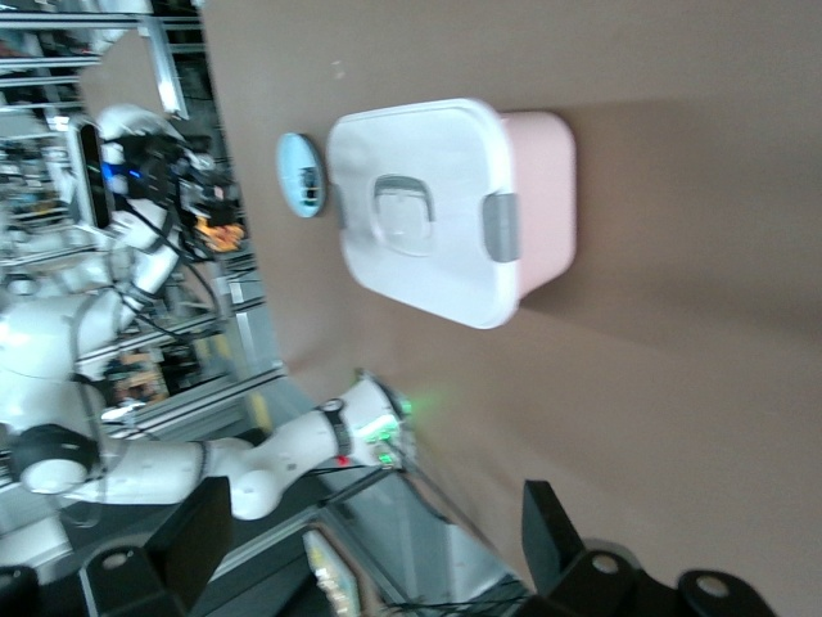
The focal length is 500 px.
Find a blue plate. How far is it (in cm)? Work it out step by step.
Location: (301, 174)
Endpoints: (290, 132), (311, 216)
Size in the image = sqrt((311 - 290)^2 + (216 - 132)^2) = 87 px
Real size: about 18.4 cm
Depth = focal length * real size / size in the image = 500 * 18.4 / 87 = 105.7 cm
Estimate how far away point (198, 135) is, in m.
0.54
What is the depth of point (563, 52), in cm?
53.1
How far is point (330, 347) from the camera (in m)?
1.30
